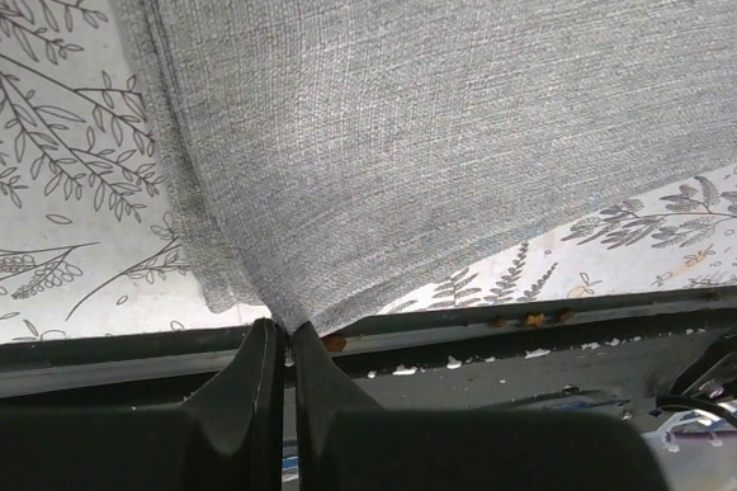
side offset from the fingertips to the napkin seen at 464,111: 4.8 cm right
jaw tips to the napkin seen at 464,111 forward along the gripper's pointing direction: 4.2 cm
